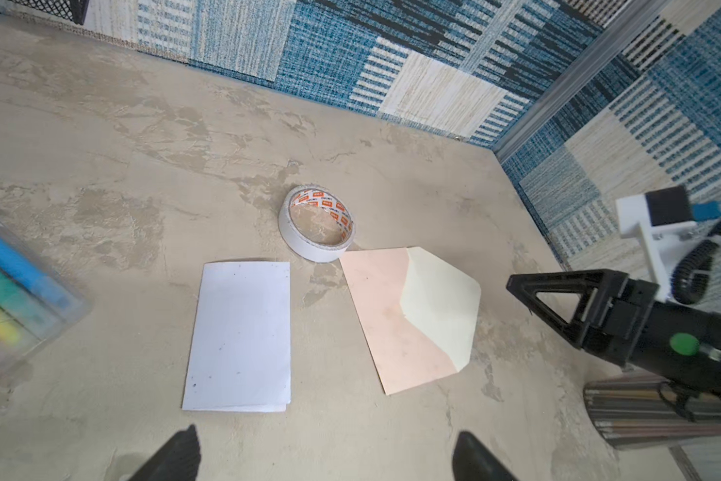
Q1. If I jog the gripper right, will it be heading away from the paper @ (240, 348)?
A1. yes

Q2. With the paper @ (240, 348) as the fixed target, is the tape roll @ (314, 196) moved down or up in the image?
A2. down

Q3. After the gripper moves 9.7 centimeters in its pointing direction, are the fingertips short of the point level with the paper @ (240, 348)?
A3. yes

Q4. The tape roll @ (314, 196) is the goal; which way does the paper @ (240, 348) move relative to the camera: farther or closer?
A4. farther

